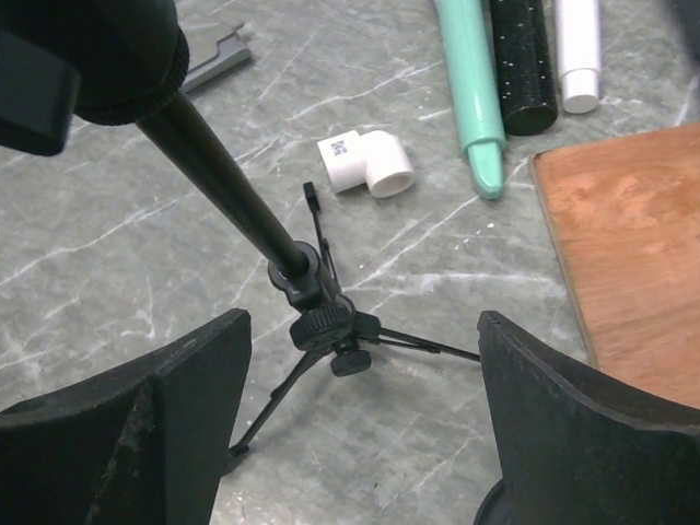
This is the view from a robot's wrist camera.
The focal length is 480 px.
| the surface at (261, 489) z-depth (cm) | 29.5 |
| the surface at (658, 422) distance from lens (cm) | 5.9 |
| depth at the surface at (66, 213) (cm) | 37.7 |
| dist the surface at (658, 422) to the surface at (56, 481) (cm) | 8.0 |
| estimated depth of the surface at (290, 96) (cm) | 38.5 |
